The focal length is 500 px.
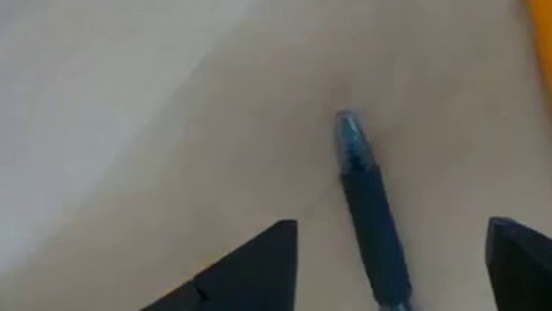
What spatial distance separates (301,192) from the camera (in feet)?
0.437

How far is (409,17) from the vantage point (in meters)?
0.119

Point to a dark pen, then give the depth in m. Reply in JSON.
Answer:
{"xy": [374, 240], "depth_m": 0.129}

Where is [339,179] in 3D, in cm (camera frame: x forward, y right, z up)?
(13.1, 1.7, -0.6)

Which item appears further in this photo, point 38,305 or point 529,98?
point 38,305

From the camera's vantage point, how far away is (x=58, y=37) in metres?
0.130

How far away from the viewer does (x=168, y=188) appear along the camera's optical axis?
0.137 metres

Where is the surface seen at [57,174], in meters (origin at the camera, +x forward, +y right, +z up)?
(0.140, -0.058, -0.005)

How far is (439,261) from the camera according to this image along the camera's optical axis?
0.133 metres

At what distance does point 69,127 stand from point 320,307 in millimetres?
85

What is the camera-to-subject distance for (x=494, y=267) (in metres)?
0.095

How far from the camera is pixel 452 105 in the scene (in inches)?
4.84

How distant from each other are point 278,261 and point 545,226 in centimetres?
8.5

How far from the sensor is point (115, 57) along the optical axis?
0.425ft

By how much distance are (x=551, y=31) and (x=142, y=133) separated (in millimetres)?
106

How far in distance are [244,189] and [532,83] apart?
8.0 centimetres

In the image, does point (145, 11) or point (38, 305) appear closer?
point (145, 11)

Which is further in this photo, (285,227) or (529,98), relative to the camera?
(529,98)
